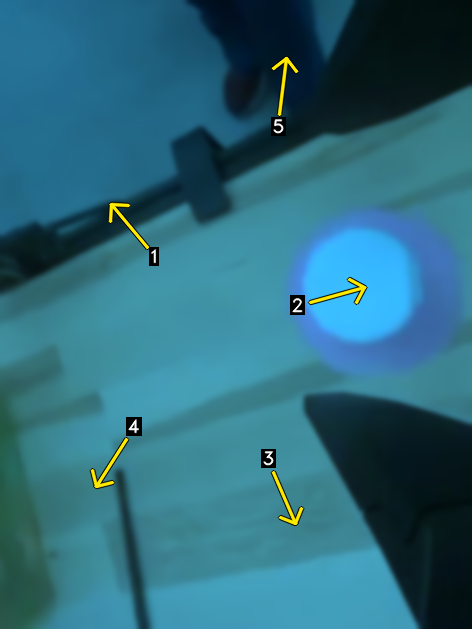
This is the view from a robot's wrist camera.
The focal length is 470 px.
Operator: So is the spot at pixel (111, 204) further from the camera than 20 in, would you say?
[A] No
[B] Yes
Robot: [A]
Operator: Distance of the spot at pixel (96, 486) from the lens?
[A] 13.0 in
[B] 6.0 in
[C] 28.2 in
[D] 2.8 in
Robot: [A]
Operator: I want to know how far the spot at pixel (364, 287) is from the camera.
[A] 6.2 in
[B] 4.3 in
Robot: [B]
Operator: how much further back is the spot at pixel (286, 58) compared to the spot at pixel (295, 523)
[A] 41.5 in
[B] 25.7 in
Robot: [B]
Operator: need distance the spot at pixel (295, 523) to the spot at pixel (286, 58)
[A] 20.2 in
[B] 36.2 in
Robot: [B]
